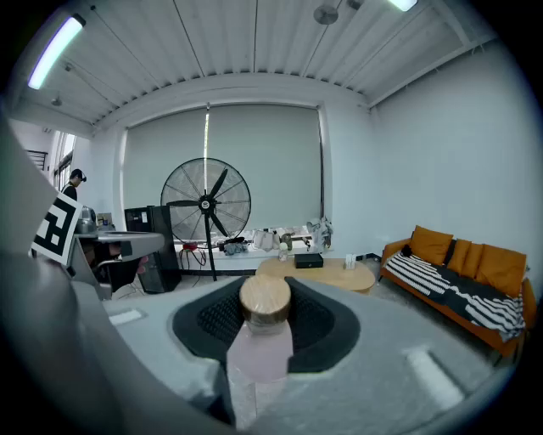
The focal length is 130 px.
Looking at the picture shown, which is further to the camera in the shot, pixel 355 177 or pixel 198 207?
pixel 355 177

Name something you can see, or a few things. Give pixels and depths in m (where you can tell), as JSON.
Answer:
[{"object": "round wooden lid", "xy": [264, 299], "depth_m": 0.084}, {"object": "container", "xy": [260, 348]}]

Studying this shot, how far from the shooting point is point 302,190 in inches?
73.00

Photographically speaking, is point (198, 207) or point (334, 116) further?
point (334, 116)

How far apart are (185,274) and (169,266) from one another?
42.0 cm

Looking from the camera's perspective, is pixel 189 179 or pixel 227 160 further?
pixel 227 160

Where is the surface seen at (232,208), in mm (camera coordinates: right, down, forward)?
(-321, -68, 1111)

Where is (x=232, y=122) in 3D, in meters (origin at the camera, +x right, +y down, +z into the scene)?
(-0.532, -1.342, 1.572)

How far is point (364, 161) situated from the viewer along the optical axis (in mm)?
1628

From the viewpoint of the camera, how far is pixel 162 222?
48.67 inches

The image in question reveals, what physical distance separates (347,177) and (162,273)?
8.694ft

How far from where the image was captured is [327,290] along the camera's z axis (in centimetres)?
7.8

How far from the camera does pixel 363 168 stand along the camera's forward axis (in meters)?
1.642

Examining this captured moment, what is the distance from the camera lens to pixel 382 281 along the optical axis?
1.279 metres

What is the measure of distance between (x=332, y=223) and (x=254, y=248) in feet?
3.723

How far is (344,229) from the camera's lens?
1.744 metres

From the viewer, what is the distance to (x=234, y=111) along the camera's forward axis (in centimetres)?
154.4

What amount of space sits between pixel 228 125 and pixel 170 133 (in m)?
0.930
